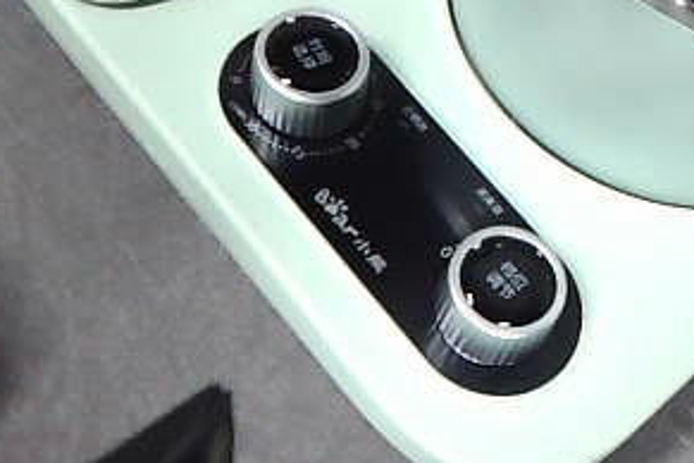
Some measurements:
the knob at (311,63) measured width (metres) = 0.033
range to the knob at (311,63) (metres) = 0.304
